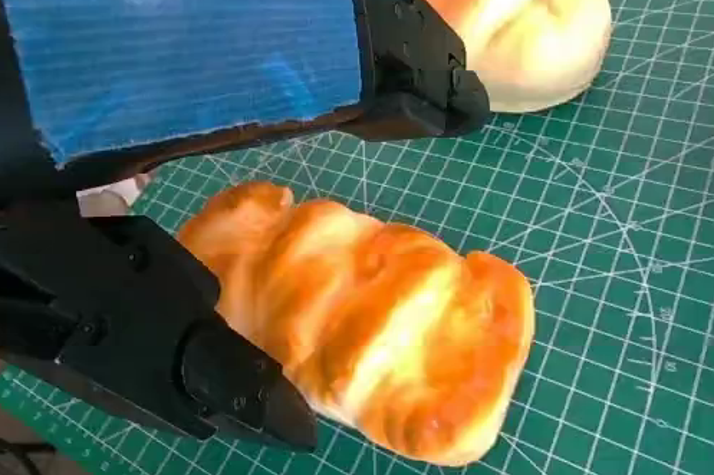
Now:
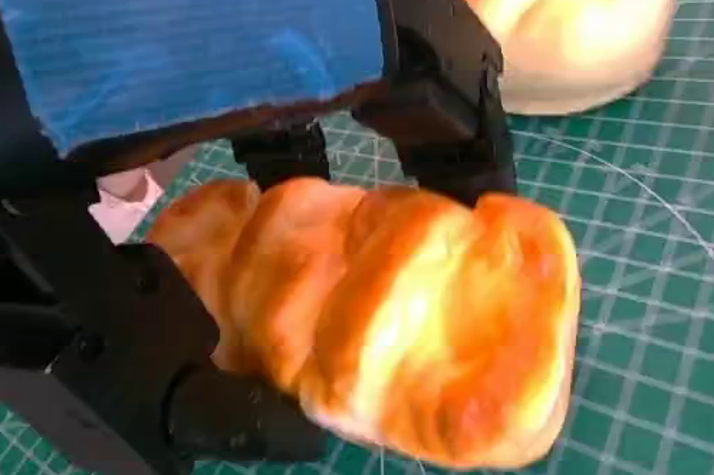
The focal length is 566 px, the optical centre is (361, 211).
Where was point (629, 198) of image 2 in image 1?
[566, 185]
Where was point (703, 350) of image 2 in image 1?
[611, 302]
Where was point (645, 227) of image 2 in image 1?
[576, 208]
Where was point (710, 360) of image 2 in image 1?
[615, 309]
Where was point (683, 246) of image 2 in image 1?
[602, 223]
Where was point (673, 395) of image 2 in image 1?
[587, 333]
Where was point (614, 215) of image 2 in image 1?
[553, 198]
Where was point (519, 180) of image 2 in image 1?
[482, 165]
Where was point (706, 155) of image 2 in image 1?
[627, 155]
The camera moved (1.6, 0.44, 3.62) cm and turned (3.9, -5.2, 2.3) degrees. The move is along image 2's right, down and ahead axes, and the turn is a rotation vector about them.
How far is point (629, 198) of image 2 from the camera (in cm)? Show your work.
Match in image 1: (566, 185)
Lens distortion: small
Without the rotation = (566, 185) rotated by (-3.9, 5.2, -2.3) degrees = (625, 214)
Disparity in y = 214 - 198 = 16 px
Pixels from centre = 214 - 211 = 3 px
Depth = (focal length * move down - pixels from centre * move ahead) / disparity = (566 * 0.44 - 3 * 3.62) / 16 = (249.04 - 10.86) / 16 = 238.18 / 16 = 14.9 cm
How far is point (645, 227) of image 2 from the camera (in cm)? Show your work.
Match in image 1: (576, 208)
Lens distortion: small
Without the rotation = (576, 208) rotated by (-3.9, 5.2, -2.3) degrees = (638, 237)
Disparity in y = 237 - 227 = 10 px
Pixels from centre = 237 - 211 = 26 px
Depth = (focal length * move down - pixels from centre * move ahead) / disparity = (566 * 0.44 - 26 * 3.62) / 10 = (249.04 - 94.12) / 10 = 154.92 / 10 = 15.5 cm
